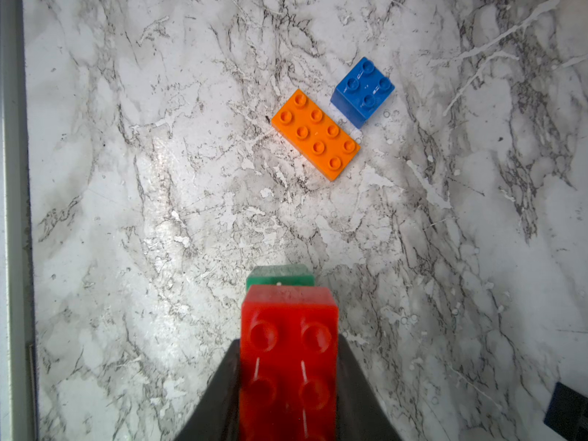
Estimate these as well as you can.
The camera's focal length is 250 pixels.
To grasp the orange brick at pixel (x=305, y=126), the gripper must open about 3.4 cm.
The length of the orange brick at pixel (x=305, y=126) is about 6.4 cm.
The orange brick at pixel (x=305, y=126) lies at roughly 18.5 cm from the camera.
